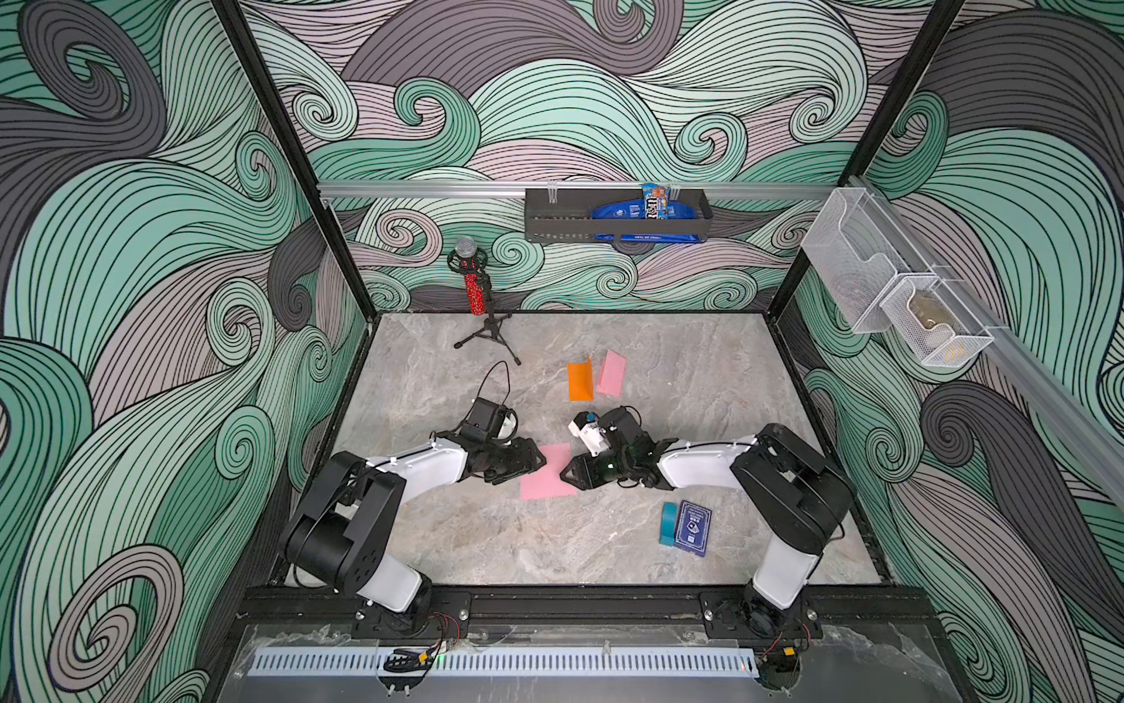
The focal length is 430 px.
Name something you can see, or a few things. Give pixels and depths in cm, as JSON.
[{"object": "orange square paper", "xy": [580, 379], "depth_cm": 107.7}, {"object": "small clear plastic bin", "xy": [936, 326], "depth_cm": 65.0}, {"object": "white slotted cable duct", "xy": [267, 661], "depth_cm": 70.7}, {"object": "blue card box", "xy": [695, 521], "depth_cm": 84.0}, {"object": "blue snack packet", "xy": [654, 203], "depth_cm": 91.9}, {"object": "black base rail", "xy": [270, 605], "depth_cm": 76.8}]
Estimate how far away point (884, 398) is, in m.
0.88
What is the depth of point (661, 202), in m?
0.92
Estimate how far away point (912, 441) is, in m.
0.81
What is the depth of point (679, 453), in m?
0.65
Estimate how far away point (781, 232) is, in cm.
108.2
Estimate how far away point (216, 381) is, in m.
0.71
